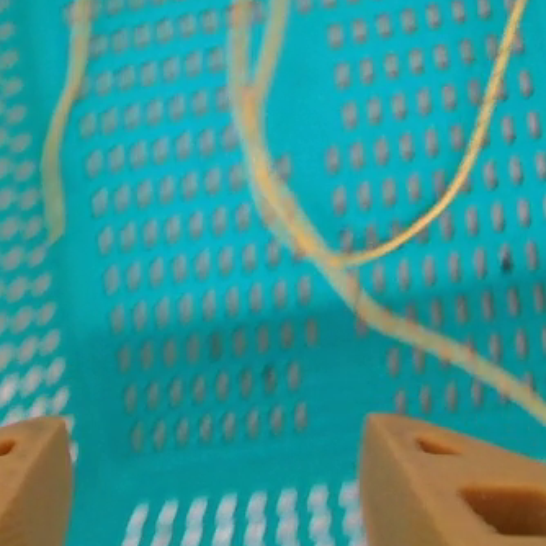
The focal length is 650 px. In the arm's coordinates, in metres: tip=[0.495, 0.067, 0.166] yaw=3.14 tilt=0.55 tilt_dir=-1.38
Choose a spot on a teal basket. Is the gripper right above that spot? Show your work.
Teal basket: at (213, 380)
Spot straight below the gripper: (268, 333)
Offset right in the image ≈ -0.021 m
Offset up in the image ≈ -0.017 m
Image right, in the arm's axes = (cos(yaw), sin(yaw)) = (cos(3.14), sin(3.14)) = (-1.000, 0.002)
Image up, in the arm's axes = (-sin(yaw), cos(yaw)) = (-0.002, -1.000)
Move = offset right * image right + offset up * image up = -0.021 * (-1.000, 0.002) + (-0.017) * (-0.002, -1.000) = (0.021, 0.017) m
Target = tip + move = (0.495, 0.067) + (0.021, 0.017) = (0.516, 0.084) m
Distance to move = sqrt(0.021^2 + 0.017^2) = 0.027 m
Lined up (within 0.02 m)? 0.027 >= 0.02, so no
